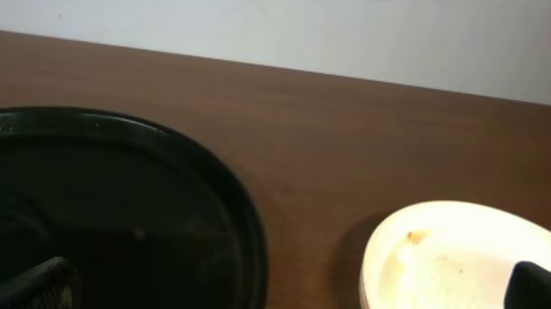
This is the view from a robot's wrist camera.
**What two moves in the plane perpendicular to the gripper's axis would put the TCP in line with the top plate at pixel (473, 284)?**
To center the top plate at pixel (473, 284) on the tool axis, the gripper moves 13.1cm to the right and 17.0cm down.

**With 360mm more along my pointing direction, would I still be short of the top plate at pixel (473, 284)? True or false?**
false

